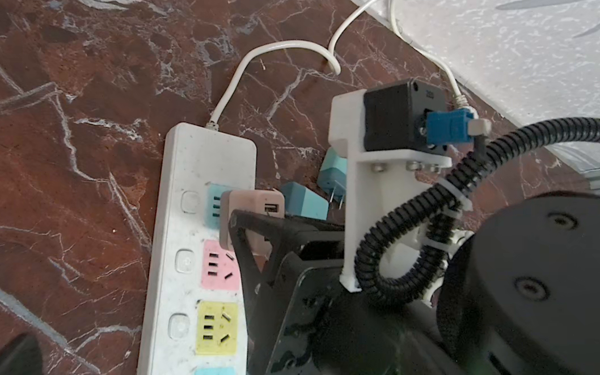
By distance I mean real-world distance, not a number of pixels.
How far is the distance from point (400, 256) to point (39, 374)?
0.500 ft

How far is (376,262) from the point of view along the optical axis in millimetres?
176

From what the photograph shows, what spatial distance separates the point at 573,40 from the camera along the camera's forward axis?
0.593m

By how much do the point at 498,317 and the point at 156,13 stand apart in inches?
13.34

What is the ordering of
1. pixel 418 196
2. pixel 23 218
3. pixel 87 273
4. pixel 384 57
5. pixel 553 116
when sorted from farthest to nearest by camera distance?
pixel 553 116 > pixel 384 57 > pixel 87 273 > pixel 23 218 > pixel 418 196

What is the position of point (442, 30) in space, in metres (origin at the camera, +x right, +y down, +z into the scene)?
(0.204, -0.220, 0.598)

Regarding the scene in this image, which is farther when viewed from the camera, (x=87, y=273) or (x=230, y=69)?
(x=230, y=69)

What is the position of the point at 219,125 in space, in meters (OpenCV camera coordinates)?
(-0.078, -0.056, 0.355)

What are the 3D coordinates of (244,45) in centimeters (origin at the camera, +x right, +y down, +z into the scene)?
(-5.9, -14.1, 38.8)

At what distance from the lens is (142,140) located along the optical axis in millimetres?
304

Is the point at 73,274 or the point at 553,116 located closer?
the point at 73,274

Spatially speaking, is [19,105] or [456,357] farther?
[19,105]

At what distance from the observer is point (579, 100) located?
0.705 metres

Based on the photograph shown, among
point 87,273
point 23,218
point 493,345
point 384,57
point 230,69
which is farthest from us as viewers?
point 384,57

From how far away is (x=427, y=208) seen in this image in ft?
0.567

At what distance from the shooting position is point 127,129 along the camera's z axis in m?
0.296

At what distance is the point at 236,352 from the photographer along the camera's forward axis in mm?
301

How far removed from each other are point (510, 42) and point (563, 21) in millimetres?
61

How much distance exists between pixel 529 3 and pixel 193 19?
0.444 m

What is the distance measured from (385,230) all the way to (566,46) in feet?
1.905

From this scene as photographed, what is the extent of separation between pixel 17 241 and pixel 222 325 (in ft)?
0.521

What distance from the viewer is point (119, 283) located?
279mm

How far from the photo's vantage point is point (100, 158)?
280 mm
